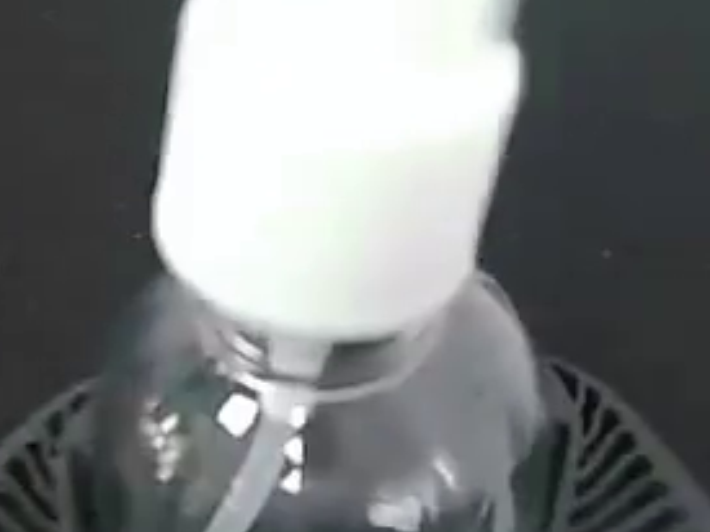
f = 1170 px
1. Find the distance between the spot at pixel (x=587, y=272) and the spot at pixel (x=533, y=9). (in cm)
7.6
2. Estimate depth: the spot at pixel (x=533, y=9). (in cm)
26.7
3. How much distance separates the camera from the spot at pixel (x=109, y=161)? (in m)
0.219
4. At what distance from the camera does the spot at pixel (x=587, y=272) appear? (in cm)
22.0
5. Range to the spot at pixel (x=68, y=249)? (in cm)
20.6
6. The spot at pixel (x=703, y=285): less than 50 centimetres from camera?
yes
